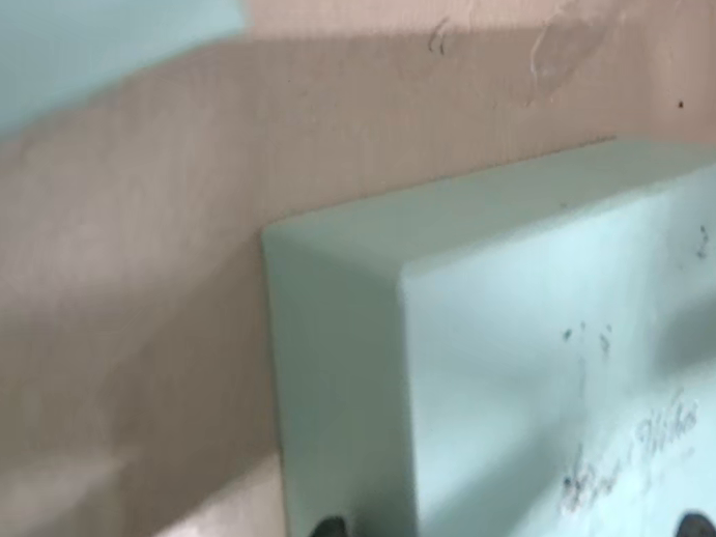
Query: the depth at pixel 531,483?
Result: about 9.9 cm
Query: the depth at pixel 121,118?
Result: about 9.6 cm
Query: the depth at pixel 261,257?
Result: about 11.0 cm
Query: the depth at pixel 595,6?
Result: about 13.8 cm
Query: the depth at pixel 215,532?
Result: about 11.6 cm
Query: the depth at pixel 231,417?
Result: about 11.3 cm
